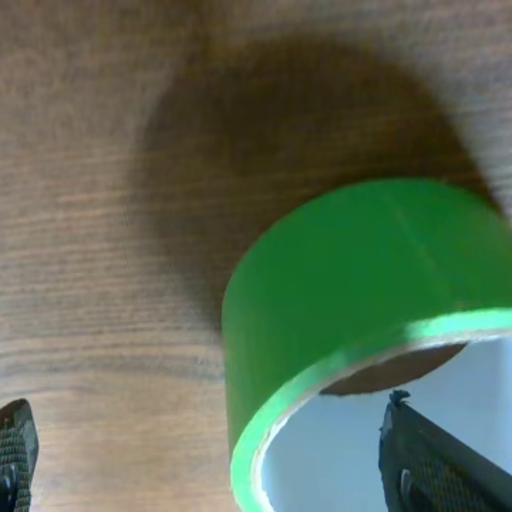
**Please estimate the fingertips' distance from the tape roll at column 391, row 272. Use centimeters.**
5 centimeters.

